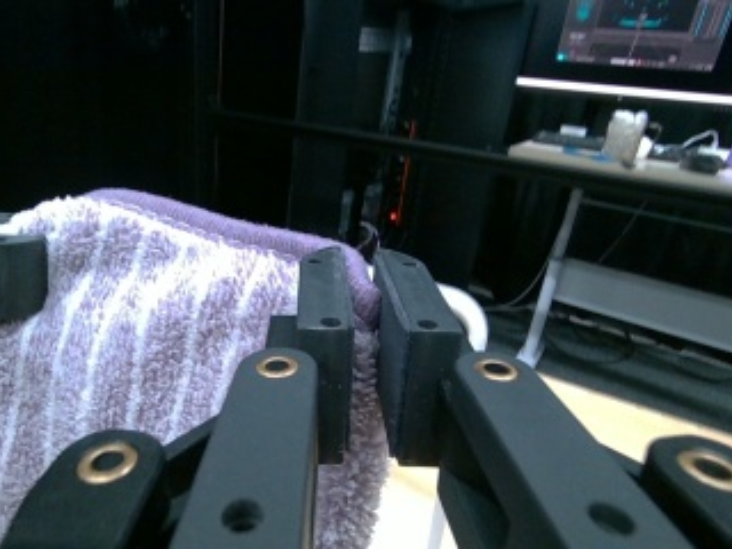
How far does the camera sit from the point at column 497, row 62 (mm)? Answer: approximately 1542 millimetres
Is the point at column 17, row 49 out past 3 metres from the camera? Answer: no
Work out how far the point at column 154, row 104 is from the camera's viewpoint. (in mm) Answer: approximately 1385 millimetres
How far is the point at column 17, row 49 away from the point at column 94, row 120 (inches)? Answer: approximately 9.4 inches
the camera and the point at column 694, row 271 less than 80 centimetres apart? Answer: no
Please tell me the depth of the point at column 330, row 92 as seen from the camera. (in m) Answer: approximately 1.555 metres
